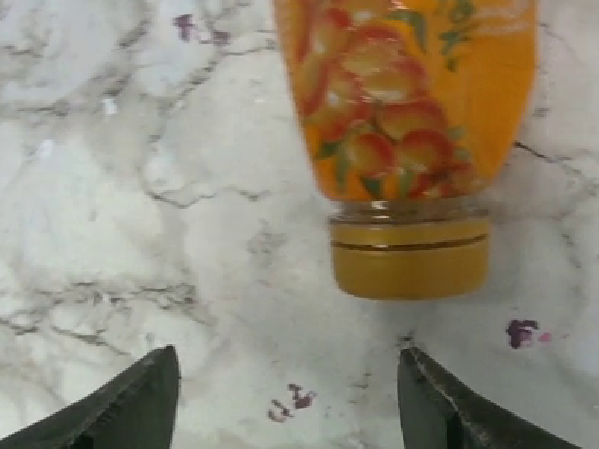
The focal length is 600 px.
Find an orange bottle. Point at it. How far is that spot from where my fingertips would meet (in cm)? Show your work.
Where the fingertips would meet: pixel (286, 364), depth ≈ 14.9 cm
Orange bottle: pixel (405, 14), depth ≈ 11.2 cm
Forward = object depth − fingertip depth = 11.2 − 14.9 = -3.7 cm
Right of the fingertips ≈ 2.4 cm
Down from the fingertips ≈ -7.1 cm
Straight-line distance = √(forward² + right² + down²) = √((-3.7)² + 2.4² + (-7.1)²) = 8.4 cm
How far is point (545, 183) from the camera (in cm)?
16.0
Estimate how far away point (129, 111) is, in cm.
22.6
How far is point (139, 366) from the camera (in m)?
0.131
